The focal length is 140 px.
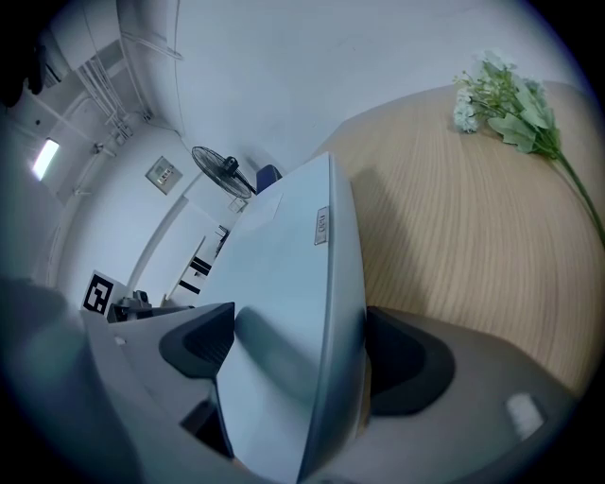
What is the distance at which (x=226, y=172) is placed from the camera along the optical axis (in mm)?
1281

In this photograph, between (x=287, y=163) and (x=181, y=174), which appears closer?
(x=287, y=163)

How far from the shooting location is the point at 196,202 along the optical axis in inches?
84.62

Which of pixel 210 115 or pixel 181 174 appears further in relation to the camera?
pixel 181 174

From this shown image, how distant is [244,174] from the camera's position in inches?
66.03

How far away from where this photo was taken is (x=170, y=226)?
1966mm

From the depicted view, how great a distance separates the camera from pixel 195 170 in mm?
2027

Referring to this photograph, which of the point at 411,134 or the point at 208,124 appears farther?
the point at 208,124

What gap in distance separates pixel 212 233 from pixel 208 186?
0.862 m

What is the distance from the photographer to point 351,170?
24.7 cm

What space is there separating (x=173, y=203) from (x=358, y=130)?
2789 mm

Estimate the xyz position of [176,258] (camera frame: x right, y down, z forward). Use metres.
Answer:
(-2.216, 0.398, 2.081)

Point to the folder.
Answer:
[283, 283]

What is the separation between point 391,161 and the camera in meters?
0.185

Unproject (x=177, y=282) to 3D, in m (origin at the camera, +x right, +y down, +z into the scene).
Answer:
(-1.200, 0.448, 1.111)

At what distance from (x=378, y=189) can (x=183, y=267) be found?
1.757m

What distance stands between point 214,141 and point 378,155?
6.330 ft

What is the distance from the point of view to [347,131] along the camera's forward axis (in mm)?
419
